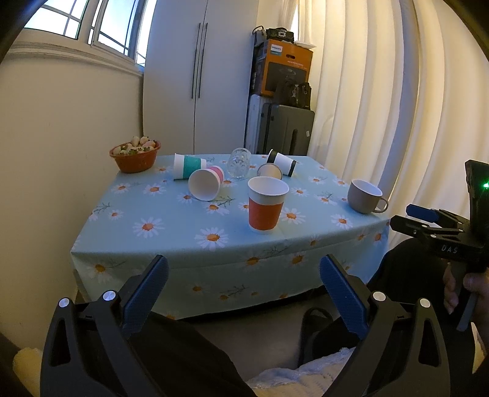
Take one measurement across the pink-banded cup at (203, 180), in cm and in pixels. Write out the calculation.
Physical size ≈ 7.3 cm
Edge pixels: (190, 175), (220, 187)
Size in the image = √((220 - 190)² + (187 - 175)²) = 32 px
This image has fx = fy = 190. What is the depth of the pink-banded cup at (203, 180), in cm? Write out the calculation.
Depth = focal length · physical size / size in the image = 190 · 7.3 / 32 = 43.3 cm
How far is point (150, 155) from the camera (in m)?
0.523
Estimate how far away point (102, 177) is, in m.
0.812
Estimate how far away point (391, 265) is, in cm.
25.0
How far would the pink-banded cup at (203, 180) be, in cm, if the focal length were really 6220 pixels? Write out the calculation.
Depth = focal length · physical size / size in the image = 6220 · 7.3 / 32 = 1418.9 cm
